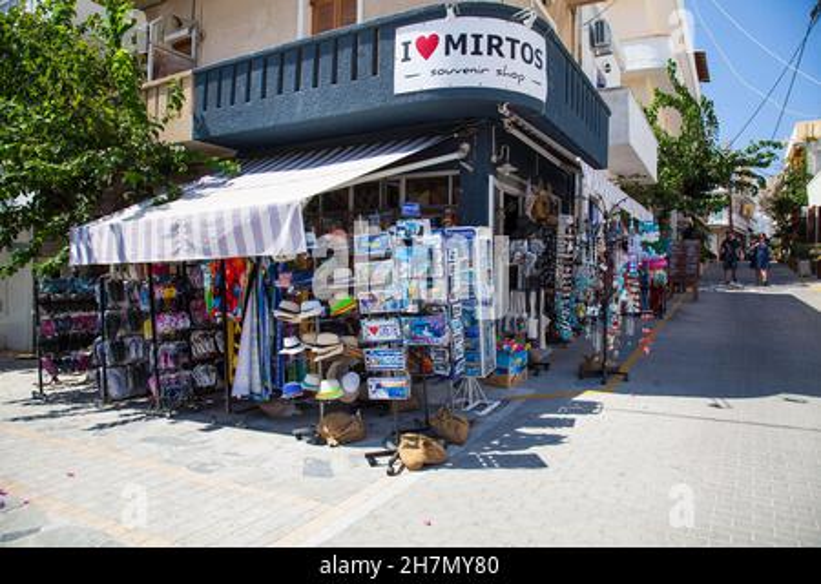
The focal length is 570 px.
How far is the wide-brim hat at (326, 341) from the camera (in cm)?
612.9
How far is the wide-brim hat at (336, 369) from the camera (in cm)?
634.0
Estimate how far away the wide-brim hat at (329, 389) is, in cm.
595.7
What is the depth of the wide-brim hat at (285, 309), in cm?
639.5
